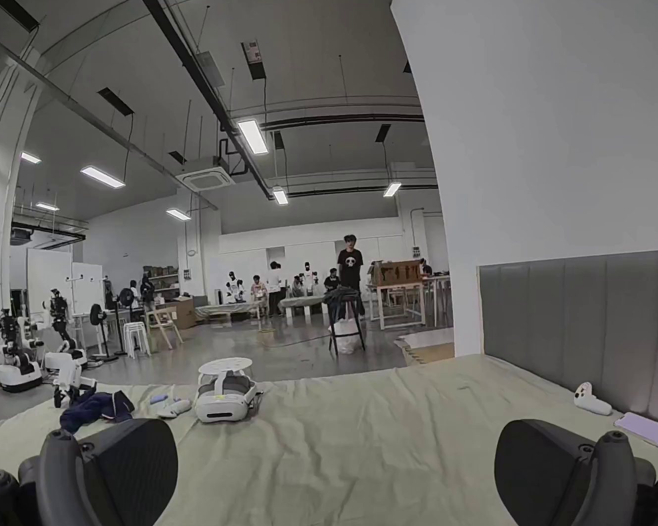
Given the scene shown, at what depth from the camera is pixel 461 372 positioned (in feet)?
2.91

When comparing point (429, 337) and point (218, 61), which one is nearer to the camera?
point (429, 337)

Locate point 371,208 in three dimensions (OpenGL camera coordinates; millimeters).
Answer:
(1211, 1568, -7910)

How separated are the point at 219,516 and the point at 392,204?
820.1 cm

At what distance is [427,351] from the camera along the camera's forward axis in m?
2.71

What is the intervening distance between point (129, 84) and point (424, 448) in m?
6.96

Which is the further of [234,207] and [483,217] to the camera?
[234,207]

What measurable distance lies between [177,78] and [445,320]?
6.87m

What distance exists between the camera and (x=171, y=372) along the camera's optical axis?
9.231 ft

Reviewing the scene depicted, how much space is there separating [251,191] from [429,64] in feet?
24.04

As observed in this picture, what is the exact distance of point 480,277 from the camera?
1.09 metres

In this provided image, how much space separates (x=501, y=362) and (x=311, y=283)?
6.52m

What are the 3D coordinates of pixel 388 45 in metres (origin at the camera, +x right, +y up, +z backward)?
(1.115, 4.352, -4.473)

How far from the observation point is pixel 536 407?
1.732 feet

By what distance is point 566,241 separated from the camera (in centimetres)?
64.8

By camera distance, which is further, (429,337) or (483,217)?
(429,337)

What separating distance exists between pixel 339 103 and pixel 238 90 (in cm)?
227.1

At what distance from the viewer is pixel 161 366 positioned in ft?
10.13

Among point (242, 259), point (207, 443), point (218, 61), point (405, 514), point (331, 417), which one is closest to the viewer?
point (405, 514)

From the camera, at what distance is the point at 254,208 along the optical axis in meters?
7.90

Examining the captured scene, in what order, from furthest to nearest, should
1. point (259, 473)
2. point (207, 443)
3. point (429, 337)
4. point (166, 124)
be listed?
1. point (166, 124)
2. point (429, 337)
3. point (207, 443)
4. point (259, 473)

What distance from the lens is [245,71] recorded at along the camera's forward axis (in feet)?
16.01

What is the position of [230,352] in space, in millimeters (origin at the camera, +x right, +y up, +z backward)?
(-1442, -1280, -3823)
